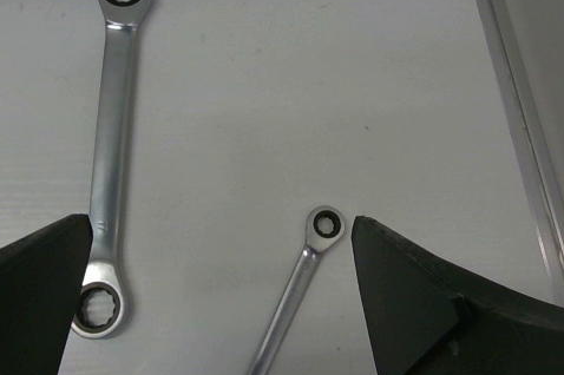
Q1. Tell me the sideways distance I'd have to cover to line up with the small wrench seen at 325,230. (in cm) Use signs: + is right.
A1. +5.7

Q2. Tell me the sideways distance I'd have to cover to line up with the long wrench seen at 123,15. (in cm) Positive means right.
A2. -6.8

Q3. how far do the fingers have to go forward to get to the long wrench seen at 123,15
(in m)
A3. 0.184

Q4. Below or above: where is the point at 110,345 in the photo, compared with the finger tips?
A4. below

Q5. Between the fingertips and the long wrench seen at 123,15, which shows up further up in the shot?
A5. the long wrench seen at 123,15

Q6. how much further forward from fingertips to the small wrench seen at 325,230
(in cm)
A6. 6.6

